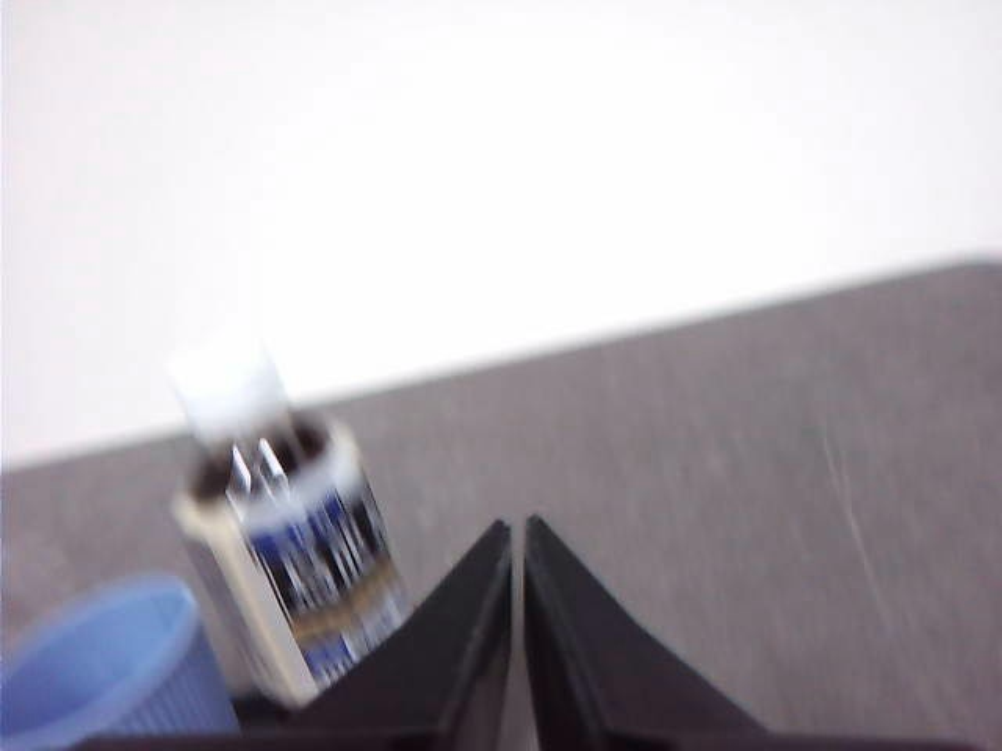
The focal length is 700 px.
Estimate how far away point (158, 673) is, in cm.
25.3
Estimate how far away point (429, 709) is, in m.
0.07
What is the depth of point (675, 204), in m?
0.68
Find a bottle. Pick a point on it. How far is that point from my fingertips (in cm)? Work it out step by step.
Where the fingertips would meet: at (519, 542), depth ≈ 12.3 cm
Bottle: at (276, 512), depth ≈ 22.5 cm
Forward = object depth - fingertip depth = 22.5 - 12.3 = 10.2 cm
Right of the fingertips ≈ -7.6 cm
Down from the fingertips ≈ 1.5 cm
Distance = √(forward² + right² + down²) = √(10.2² + (-7.6)² + 1.5²) = 12.8 cm
